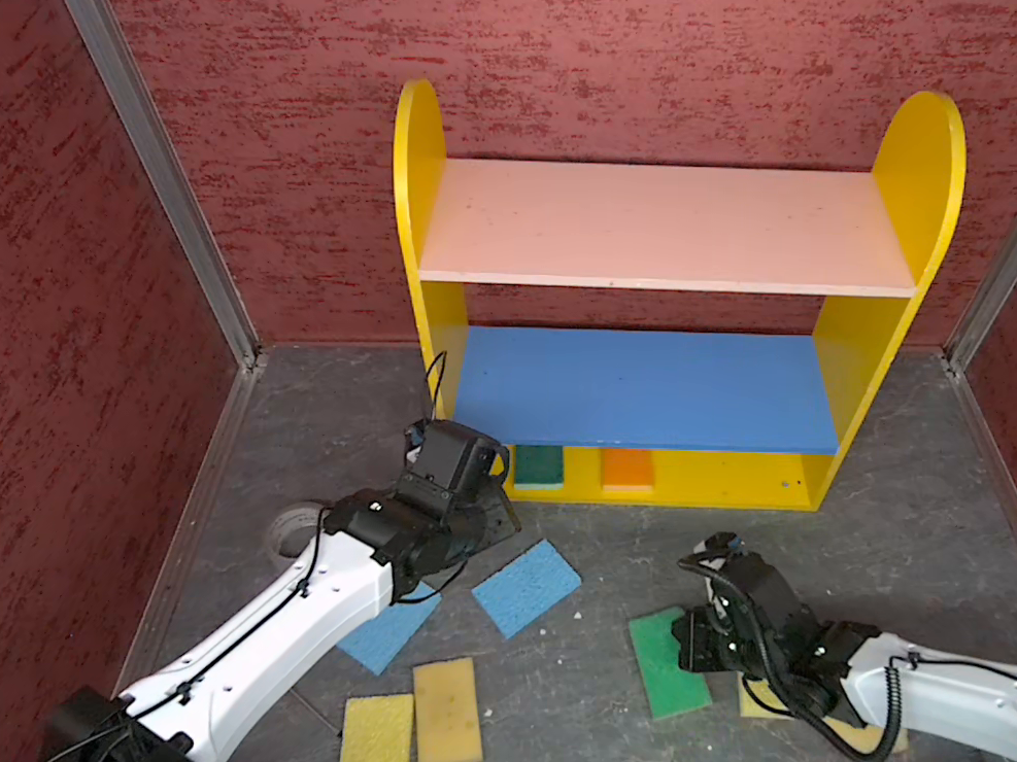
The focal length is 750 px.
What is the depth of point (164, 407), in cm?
102.6
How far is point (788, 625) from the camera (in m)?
0.688
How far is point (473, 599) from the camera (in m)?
0.945
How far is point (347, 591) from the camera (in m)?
0.522
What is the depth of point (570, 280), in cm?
73.9
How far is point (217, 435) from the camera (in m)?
1.183
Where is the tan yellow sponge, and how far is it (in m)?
(445, 694), 0.858 m
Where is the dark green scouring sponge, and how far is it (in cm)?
(539, 468), 105.6 cm
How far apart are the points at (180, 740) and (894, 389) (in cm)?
109.8
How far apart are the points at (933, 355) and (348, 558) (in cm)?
105.8
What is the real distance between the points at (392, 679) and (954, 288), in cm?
101.3
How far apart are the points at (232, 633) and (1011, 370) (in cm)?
114.2
